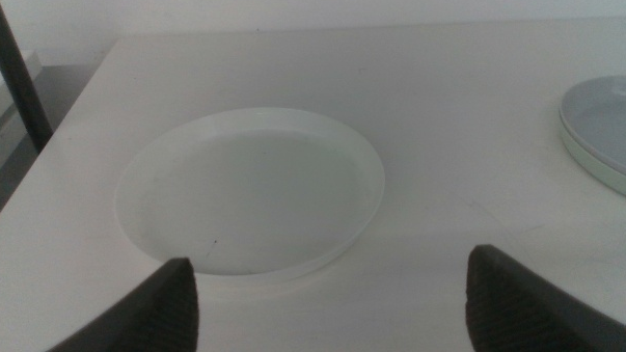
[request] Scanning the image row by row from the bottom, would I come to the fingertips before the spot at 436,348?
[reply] no
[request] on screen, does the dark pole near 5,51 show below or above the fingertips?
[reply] above
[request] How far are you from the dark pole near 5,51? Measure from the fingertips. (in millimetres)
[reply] 365
